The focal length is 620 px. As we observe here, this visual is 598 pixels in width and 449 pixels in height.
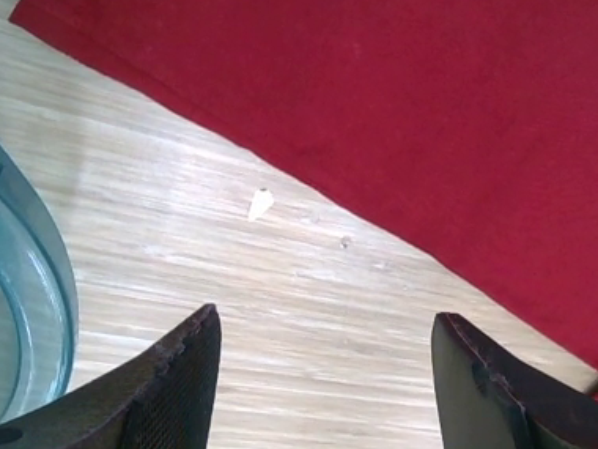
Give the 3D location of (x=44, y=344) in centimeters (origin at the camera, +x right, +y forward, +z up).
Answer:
(-7.8, 19.4, -3.7)

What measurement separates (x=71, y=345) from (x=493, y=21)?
0.20m

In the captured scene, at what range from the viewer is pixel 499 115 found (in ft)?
0.91

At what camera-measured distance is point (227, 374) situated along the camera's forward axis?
0.32 meters

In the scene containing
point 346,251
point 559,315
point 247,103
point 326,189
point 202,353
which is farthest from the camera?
point 559,315

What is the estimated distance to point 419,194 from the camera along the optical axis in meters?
0.29

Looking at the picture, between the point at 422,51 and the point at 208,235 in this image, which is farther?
the point at 208,235

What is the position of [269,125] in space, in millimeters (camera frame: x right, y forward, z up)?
(-12, 261, 41)

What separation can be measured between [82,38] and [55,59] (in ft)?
0.06

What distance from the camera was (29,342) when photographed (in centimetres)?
19.3

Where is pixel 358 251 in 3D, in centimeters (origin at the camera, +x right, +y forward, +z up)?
(2.9, 30.2, -1.3)

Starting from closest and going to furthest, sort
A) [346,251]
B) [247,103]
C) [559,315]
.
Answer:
[247,103] < [346,251] < [559,315]

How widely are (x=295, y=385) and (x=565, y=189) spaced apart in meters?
0.18

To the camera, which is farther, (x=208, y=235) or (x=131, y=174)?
(x=208, y=235)

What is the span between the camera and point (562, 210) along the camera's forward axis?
0.31m

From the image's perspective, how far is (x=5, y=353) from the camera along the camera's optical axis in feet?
0.96

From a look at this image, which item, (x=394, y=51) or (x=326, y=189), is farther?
(x=326, y=189)

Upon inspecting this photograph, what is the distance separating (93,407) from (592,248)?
0.995 ft

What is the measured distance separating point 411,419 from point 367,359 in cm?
6.1

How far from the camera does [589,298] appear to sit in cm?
34.2

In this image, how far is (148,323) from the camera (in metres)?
0.30

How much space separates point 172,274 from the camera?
0.29m

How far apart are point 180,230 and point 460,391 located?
0.613ft
